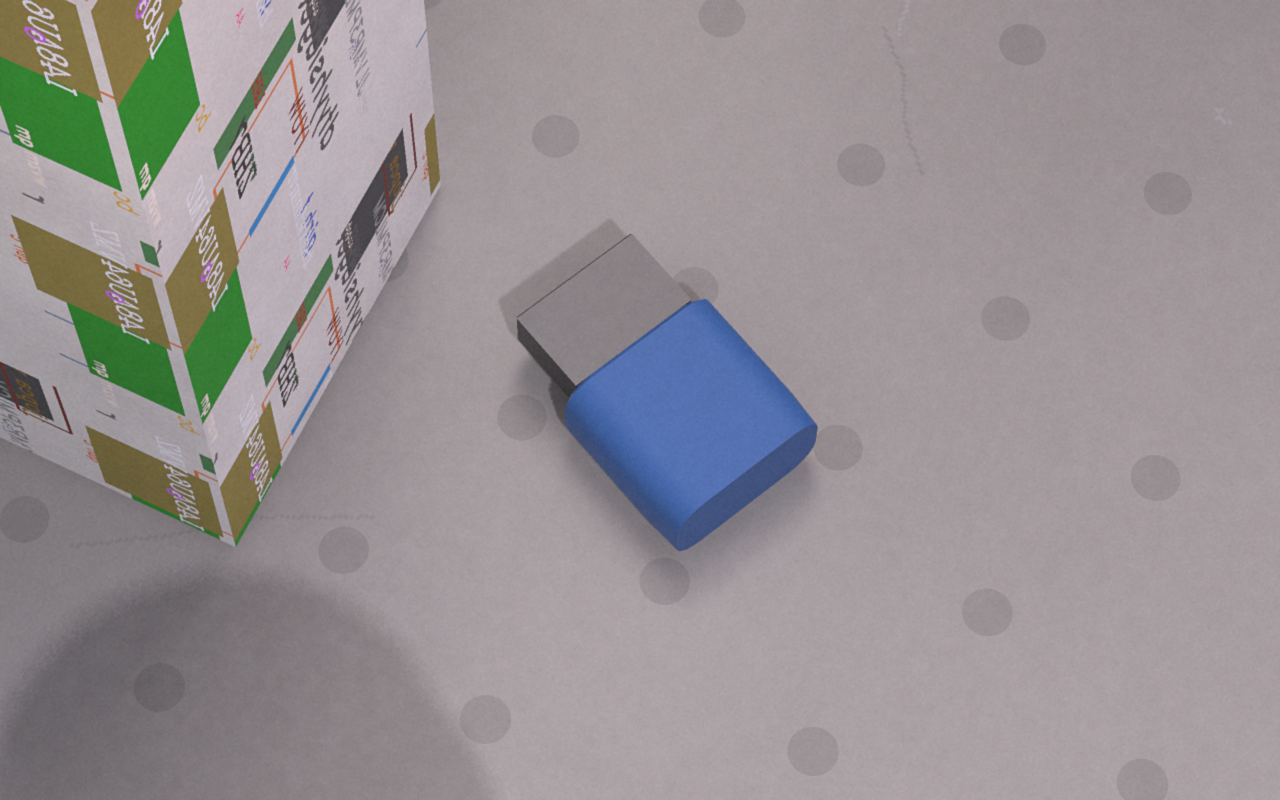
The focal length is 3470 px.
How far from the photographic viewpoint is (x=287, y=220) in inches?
17.75

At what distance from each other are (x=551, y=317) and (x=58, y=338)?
7.8 centimetres

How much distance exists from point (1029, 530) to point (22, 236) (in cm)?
15.7

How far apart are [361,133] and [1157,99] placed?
0.431ft

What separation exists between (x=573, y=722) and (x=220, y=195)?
0.11 meters

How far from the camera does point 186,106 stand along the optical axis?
1.292ft

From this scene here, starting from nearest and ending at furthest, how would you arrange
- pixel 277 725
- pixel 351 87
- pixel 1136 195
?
pixel 351 87, pixel 277 725, pixel 1136 195

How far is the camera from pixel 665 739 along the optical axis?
1.596ft

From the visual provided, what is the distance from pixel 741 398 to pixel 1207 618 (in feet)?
0.24

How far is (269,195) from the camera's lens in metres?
0.44

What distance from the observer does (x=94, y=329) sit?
17.33 inches

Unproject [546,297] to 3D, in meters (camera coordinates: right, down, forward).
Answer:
(-0.013, -0.015, 0.498)

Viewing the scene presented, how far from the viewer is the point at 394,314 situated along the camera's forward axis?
0.51 m

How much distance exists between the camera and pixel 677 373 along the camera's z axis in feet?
1.61

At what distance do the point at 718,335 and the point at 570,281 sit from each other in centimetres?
2.3

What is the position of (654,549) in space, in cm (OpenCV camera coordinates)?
(0.2, 2.1, 49.8)

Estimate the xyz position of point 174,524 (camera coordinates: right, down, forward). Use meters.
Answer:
(-0.067, 0.018, 0.498)

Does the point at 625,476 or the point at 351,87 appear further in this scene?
the point at 625,476

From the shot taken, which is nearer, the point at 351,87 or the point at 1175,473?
the point at 351,87

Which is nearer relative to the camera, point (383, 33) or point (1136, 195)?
point (383, 33)

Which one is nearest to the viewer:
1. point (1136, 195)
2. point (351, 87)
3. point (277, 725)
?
point (351, 87)

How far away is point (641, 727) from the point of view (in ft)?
1.60

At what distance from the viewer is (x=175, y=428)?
461 mm
